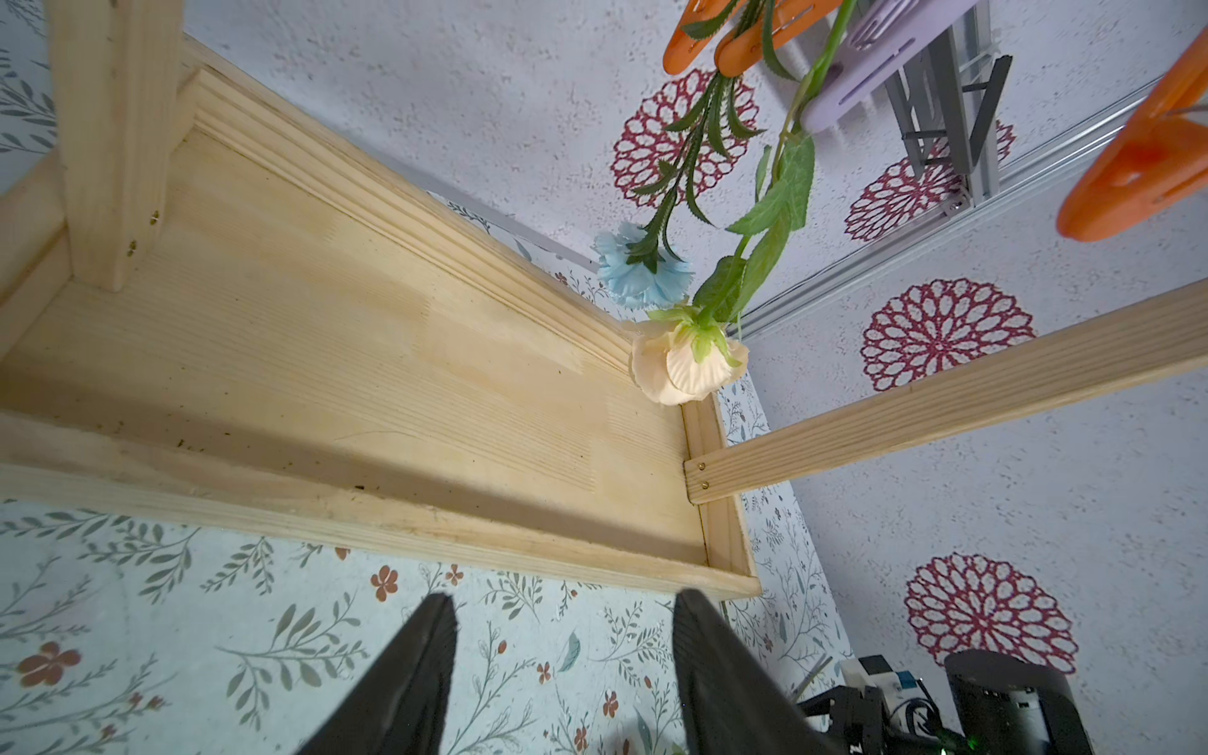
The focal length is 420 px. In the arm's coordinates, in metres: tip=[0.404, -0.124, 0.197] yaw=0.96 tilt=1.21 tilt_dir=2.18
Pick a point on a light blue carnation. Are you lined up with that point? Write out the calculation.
Light blue carnation: at (645, 274)
Where the gripper would land if lowered vertically: (323, 654)
Gap right in the image ≈ 0.088 m
Gap up in the image ≈ 0.191 m
Image right, in the arm's axes = (cos(yaw), sin(yaw)) = (cos(0.96), sin(0.96)) = (0.574, 0.819)
Image up, in the arm's axes = (-sin(yaw), cos(yaw)) = (-0.819, 0.574)
Move = gap right × image right + gap up × image up = 0.088 × (0.574, 0.819) + 0.191 × (-0.819, 0.574) = (-0.106, 0.182) m
Target = tip + move = (0.404, -0.124) + (-0.106, 0.182) = (0.298, 0.058) m
Length of the move = √((-0.106)² + 0.182²) = 0.211 m
Lined up (within 0.02 m)? 0.211 ≥ 0.02, so no
